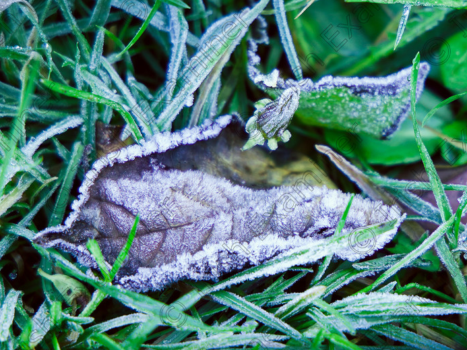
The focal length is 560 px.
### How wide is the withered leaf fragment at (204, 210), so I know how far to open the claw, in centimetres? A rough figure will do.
3 cm

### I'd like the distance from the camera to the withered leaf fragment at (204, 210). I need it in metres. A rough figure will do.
0.11 m

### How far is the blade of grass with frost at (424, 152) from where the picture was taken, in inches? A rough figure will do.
4 in

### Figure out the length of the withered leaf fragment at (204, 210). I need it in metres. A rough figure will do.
0.07 m

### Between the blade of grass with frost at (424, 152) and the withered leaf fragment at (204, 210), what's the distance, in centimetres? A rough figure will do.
4 cm

